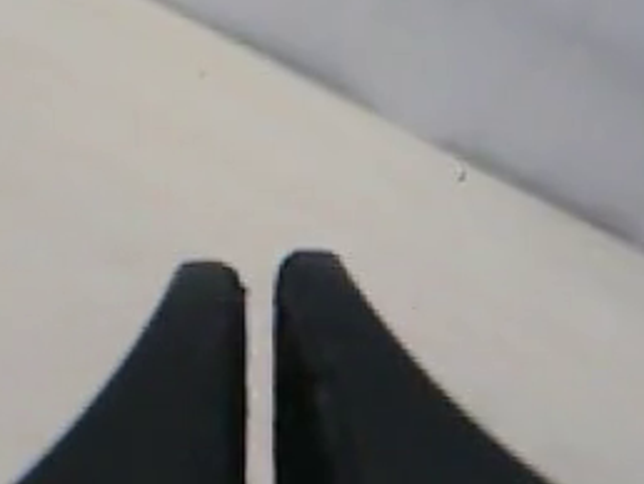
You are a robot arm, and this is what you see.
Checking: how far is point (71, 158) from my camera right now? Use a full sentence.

As far as I can tell, point (71, 158) is 63.6 centimeters from the camera.

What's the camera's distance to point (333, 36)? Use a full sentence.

Point (333, 36) has a depth from the camera of 80.1 centimeters.

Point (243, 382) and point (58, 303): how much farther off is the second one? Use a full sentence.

Seen from the camera, point (58, 303) lies further off than point (243, 382) by about 45.5 centimeters.

